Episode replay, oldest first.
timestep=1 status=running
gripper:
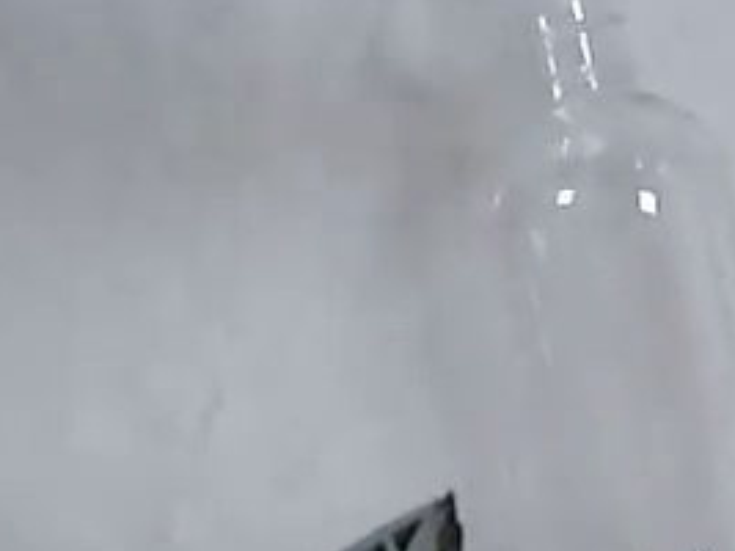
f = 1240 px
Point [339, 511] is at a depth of 21.6 cm.
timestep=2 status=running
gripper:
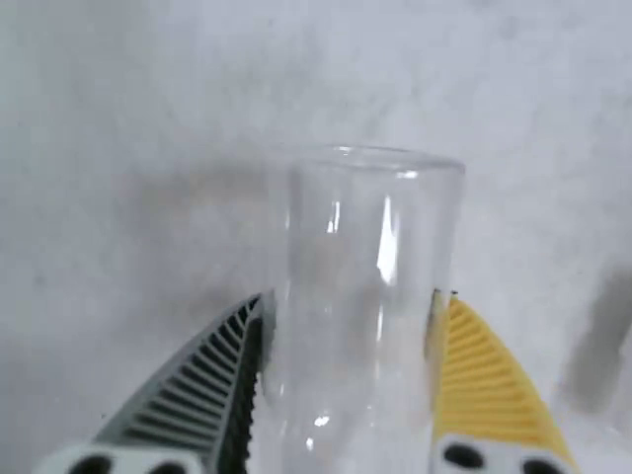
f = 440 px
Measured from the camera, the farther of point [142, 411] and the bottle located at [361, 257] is the bottle located at [361, 257].
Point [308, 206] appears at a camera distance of 13.8 cm.
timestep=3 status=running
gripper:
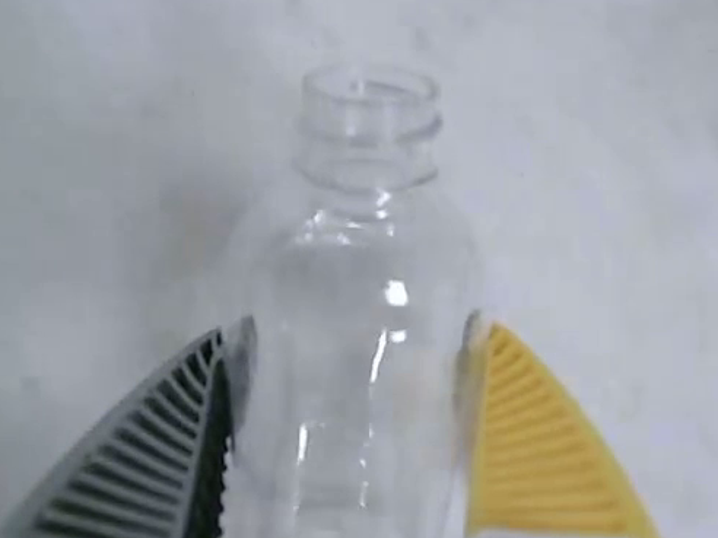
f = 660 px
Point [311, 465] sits 14.5 cm from the camera.
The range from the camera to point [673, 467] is 15.5 cm.
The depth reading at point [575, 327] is 14.7 cm.
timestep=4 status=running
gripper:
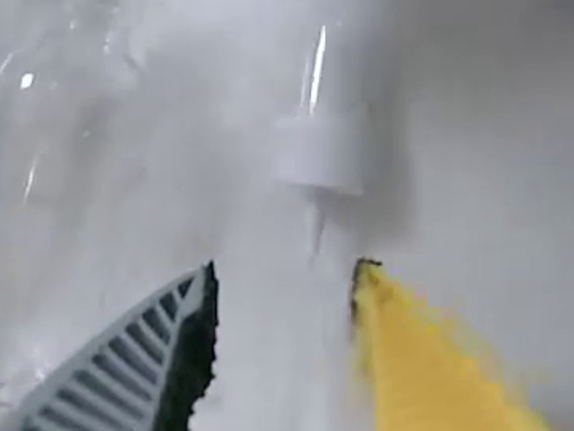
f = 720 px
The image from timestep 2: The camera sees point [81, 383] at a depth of 13.1 cm.
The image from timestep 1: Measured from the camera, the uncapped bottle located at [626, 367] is 20.8 cm away.
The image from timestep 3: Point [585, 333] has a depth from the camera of 14.7 cm.
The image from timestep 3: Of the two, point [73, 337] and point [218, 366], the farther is point [73, 337].
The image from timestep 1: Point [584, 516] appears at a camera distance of 21.1 cm.
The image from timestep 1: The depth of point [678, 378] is 20.7 cm.
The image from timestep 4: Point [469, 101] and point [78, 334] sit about 12.5 cm from each other.
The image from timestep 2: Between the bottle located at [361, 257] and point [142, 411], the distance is 7.5 cm.
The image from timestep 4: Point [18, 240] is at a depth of 21.4 cm.
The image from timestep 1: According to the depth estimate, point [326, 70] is 21.0 cm from the camera.
